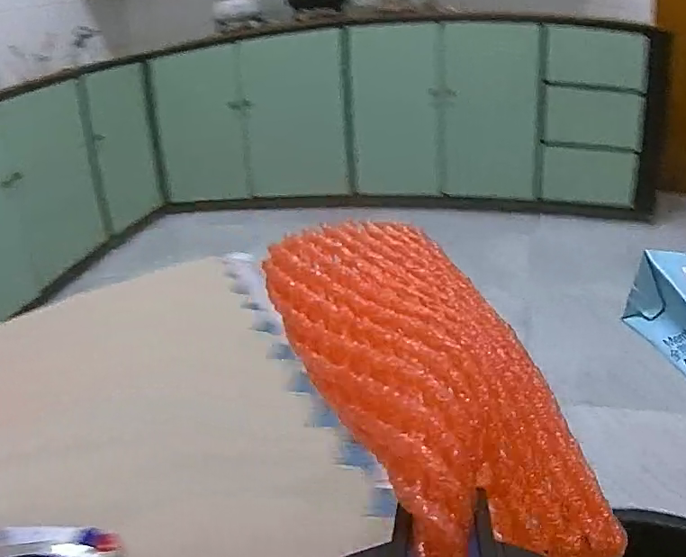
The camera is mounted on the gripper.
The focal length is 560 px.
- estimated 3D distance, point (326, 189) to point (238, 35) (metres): 0.7
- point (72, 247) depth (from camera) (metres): 1.9
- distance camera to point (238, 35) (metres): 2.0
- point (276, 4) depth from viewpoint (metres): 2.4
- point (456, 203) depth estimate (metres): 2.1
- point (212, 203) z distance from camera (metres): 2.4
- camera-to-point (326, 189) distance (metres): 2.2
